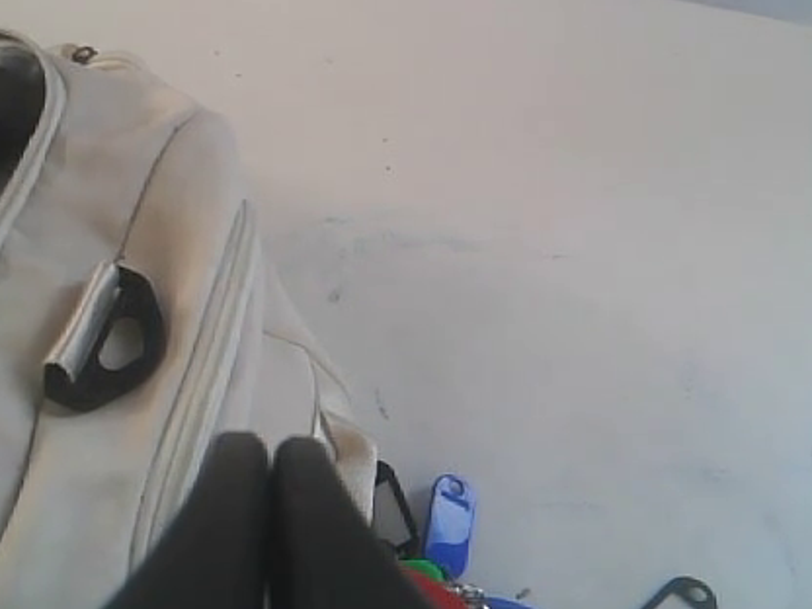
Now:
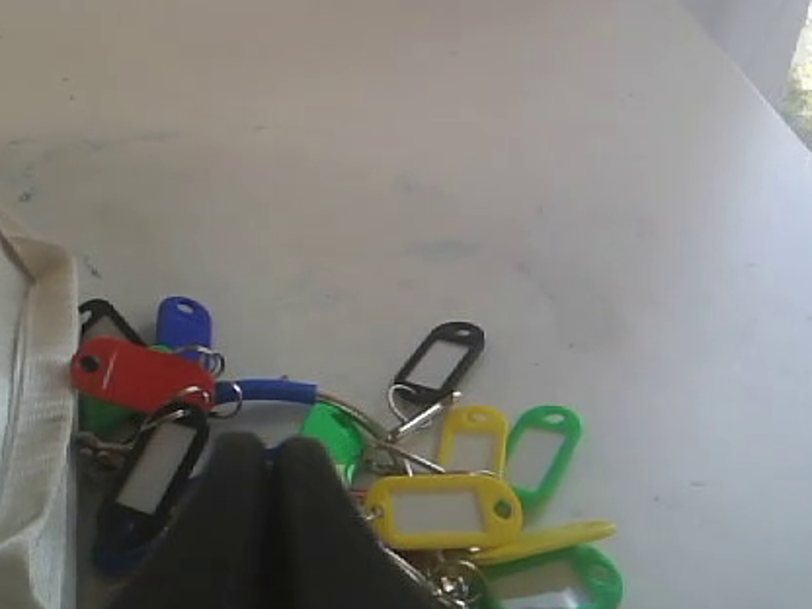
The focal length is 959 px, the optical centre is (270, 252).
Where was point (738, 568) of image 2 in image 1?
out of view
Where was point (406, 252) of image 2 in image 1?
[668, 473]
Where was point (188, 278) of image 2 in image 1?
[460, 444]
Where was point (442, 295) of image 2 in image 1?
[688, 537]
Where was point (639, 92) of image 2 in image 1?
out of view
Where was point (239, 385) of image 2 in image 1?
[489, 605]
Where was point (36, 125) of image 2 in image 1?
[351, 200]
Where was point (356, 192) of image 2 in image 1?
[636, 376]
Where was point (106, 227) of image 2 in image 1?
[398, 357]
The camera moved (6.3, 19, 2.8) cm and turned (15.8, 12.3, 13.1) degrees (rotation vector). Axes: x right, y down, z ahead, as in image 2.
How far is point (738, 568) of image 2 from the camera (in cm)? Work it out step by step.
In image 1: out of view, so can't triangulate
Depth: about 28.4 cm
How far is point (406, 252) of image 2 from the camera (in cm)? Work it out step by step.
In image 1: (668, 473)
Lens distortion: small
With the camera's turn undone = (668, 473) rotated by (-15.8, -12.3, -13.1) degrees = (539, 669)
Parallax in y = 669 - 252 = 417 px
Pixels from centre = 669 - 252 = 417 px
Depth = (focal length * move down - pixels from centre * move ahead) / parallax = (959 * 19 - 417 * 2.8) / 417 = (18221 - 1167.6) / 417 = 17053.4 / 417 = 40.9 cm
